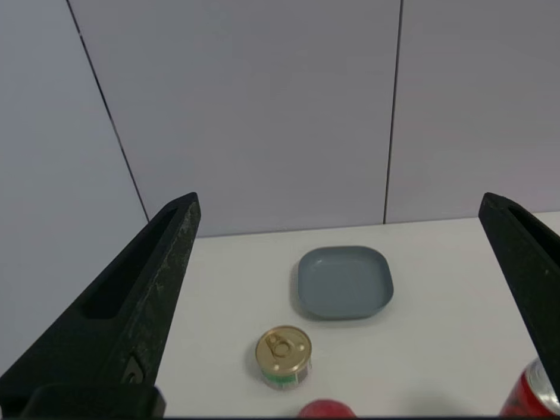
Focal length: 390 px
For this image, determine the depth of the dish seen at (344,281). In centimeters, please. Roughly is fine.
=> Approximately 56 cm.
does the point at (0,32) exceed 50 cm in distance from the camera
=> No.
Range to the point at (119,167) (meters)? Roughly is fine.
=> Approximately 0.58 m.
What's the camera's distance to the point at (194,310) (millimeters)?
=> Approximately 556 mm.
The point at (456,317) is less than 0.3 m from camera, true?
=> No.
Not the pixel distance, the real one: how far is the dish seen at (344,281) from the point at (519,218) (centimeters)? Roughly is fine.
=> Approximately 47 cm.
